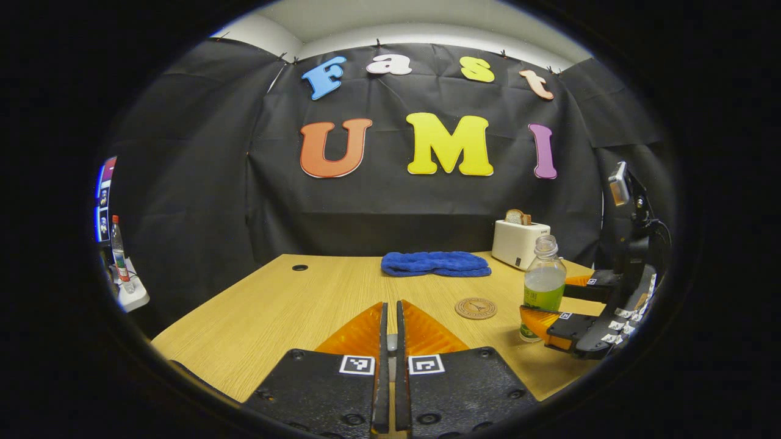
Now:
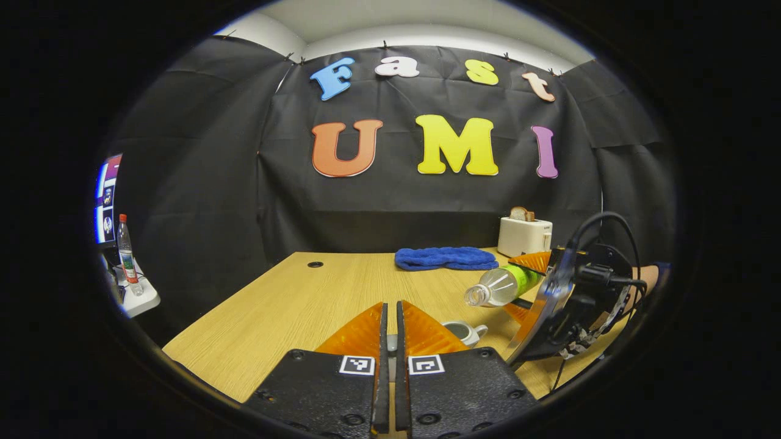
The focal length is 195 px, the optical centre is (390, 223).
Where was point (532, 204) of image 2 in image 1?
[529, 206]
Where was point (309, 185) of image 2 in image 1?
[297, 186]
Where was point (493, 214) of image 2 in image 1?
[487, 217]
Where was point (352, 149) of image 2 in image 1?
[341, 149]
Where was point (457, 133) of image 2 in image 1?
[450, 131]
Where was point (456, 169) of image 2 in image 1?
[448, 169]
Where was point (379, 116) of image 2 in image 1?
[369, 114]
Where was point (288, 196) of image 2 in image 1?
[277, 198]
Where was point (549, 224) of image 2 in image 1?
[546, 228]
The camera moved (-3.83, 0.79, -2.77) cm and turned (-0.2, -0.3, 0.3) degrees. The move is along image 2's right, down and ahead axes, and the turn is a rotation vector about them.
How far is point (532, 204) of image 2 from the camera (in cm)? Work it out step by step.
Match in image 1: (529, 206)
Lens distortion: too large to triangulate
Estimated depth ≈ 68.0 cm
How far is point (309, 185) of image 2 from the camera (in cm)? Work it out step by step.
Match in image 1: (297, 186)
Lens distortion: too large to triangulate
Estimated depth ≈ 71.7 cm
